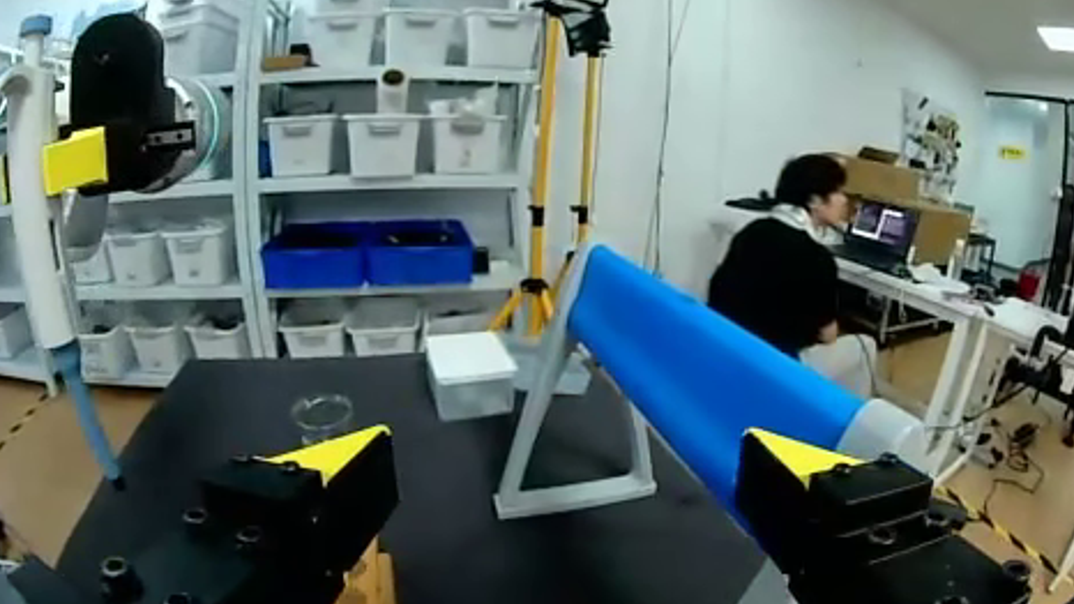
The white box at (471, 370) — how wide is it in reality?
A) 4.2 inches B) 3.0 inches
A
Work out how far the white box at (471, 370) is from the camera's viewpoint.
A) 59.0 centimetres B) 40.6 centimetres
A
